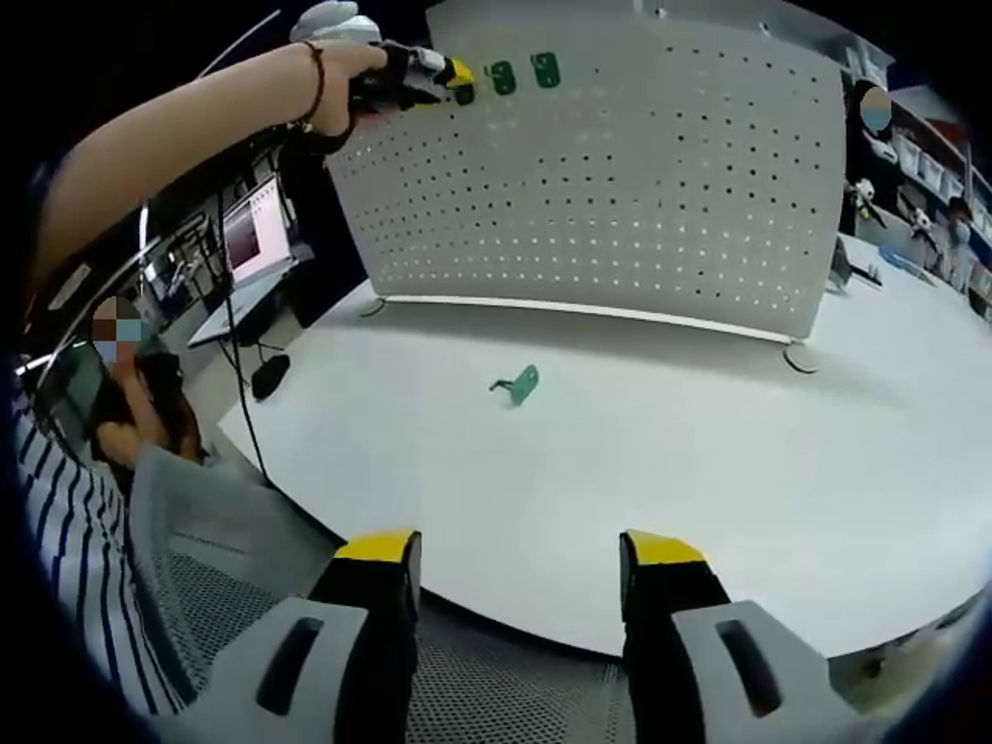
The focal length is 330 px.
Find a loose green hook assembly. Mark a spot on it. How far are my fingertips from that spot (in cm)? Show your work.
Where the fingertips would meet: at (542, 514), depth ≈ 12.8 cm
Loose green hook assembly: at (518, 383), depth ≈ 32.0 cm
Forward = object depth - fingertip depth = 32.0 - 12.8 = 19.2 cm
Right of the fingertips ≈ -0.8 cm
Down from the fingertips ≈ -5.2 cm
Straight-line distance = sqrt(forward^2 + right^2 + down^2) = sqrt(19.2^2 + (-0.8)^2 + (-5.2)^2) = 19.9 cm
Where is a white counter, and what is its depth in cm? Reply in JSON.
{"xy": [698, 465], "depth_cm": 23.6}
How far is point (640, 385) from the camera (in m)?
0.316
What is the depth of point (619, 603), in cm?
17.3
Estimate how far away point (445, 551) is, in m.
0.225
